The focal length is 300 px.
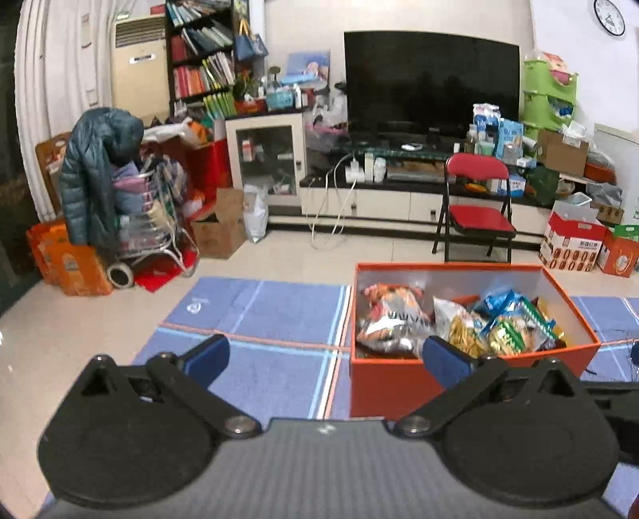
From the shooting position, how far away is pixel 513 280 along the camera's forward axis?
0.374m

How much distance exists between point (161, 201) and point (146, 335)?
605mm

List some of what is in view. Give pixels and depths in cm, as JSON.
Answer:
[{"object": "laden cart", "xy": [136, 216], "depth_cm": 111.2}, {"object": "red folding chair", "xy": [475, 208], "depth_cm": 122.4}, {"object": "orange box", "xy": [383, 383], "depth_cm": 25.6}]

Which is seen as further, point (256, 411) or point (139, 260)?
point (139, 260)

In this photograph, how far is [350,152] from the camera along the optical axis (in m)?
1.503

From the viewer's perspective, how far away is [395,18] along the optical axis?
1.447m

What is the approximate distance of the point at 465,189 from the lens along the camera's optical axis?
54.17 inches

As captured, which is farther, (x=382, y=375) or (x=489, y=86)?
(x=489, y=86)

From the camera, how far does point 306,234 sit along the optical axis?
5.429 ft

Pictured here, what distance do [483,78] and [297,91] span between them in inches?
41.46

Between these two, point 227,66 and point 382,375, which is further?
point 227,66

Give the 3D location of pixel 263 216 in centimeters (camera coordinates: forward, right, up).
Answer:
(157.2, -36.2, 26.7)

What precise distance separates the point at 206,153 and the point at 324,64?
1.007 meters

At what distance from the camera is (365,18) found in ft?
4.889

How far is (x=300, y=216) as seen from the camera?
1.624 metres

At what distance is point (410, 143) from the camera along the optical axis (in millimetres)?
1541

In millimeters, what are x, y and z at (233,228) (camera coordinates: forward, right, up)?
(1482, -504, 194)

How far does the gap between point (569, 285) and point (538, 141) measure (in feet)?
2.804
